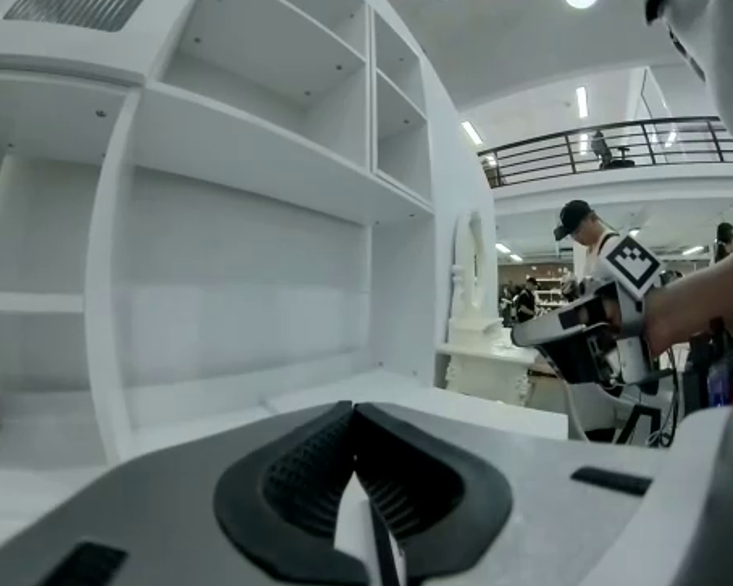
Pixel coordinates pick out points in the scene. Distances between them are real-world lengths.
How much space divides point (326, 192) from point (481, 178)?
82.91 inches

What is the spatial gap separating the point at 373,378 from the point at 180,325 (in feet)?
1.787

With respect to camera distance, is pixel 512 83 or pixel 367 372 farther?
pixel 512 83

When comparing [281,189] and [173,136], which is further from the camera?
[281,189]

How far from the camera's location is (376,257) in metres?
0.826

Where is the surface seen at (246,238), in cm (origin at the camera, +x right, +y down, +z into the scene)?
(-28.4, -13.0, 53.1)

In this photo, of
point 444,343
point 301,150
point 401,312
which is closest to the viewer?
point 301,150

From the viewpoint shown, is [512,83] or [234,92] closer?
[234,92]

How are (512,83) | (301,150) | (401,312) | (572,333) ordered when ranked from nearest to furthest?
(572,333), (301,150), (401,312), (512,83)

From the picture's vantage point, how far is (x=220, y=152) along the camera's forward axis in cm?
33.8

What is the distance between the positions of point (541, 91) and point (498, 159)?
1772 mm

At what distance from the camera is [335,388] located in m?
0.632

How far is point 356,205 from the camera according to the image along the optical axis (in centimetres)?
63.5

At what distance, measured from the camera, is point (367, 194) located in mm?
555

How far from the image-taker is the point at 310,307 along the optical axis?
67.4cm

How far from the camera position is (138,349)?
36.1 centimetres

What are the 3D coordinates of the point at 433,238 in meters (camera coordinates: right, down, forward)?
(0.195, -0.159, 0.688)

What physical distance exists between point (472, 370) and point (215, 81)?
56.61 inches

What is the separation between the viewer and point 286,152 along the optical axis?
1.182 ft

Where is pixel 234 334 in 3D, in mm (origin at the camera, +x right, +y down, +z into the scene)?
(-302, 98, 515)

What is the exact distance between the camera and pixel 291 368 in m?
0.600

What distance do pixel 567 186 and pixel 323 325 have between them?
475.9 cm

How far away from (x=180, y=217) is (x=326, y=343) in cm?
50.6
